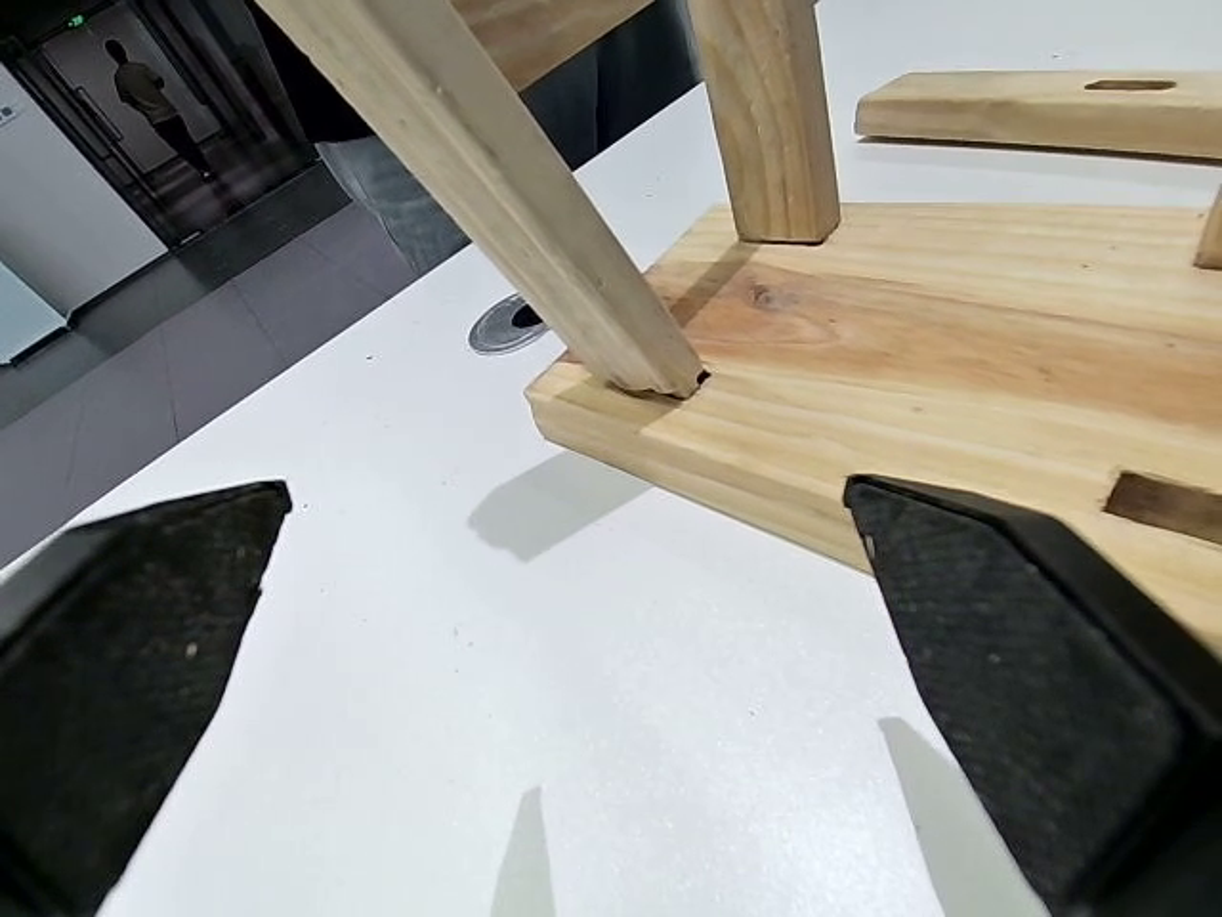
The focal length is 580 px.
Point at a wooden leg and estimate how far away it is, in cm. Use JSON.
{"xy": [405, 62], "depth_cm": 12.5}
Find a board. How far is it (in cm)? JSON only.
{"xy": [1020, 354], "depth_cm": 16.2}
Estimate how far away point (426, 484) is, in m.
0.259
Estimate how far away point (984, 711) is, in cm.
6.7
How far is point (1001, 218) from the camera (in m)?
0.205
